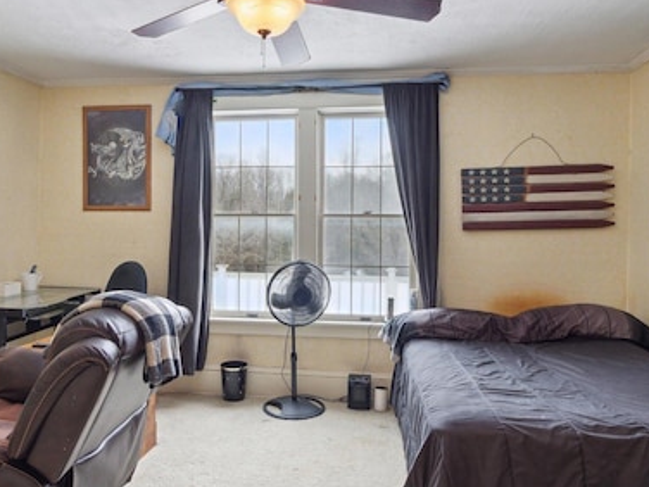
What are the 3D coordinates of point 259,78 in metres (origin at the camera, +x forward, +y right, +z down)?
(4.20, -0.50, -1.25)

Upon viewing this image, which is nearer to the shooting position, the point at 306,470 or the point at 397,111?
the point at 306,470

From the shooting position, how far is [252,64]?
395 centimetres

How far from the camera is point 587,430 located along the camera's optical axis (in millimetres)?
2008

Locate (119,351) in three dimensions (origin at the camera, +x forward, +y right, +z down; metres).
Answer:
(1.82, -0.70, 0.37)

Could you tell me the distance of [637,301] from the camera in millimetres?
3919

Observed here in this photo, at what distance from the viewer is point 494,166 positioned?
4105mm

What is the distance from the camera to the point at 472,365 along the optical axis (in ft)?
9.54

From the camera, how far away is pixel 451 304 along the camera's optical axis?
4.11 metres

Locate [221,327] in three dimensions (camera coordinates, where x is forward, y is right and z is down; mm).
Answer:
(4253, -813, 660)

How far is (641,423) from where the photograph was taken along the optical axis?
2.06m

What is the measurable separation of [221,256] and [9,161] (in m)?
1.73

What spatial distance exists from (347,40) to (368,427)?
2462mm

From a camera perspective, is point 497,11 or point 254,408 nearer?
point 497,11

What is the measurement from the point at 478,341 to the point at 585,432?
1582mm

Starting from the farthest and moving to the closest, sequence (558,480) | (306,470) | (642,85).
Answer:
(642,85) > (306,470) > (558,480)

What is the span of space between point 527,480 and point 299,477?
130 cm

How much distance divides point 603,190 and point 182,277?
3.10 metres

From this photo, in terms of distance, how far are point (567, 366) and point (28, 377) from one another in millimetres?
2689

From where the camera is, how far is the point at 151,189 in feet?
14.0

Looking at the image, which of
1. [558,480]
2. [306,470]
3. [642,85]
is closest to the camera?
[558,480]

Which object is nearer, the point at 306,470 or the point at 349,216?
the point at 306,470

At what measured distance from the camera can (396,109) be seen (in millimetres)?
4073
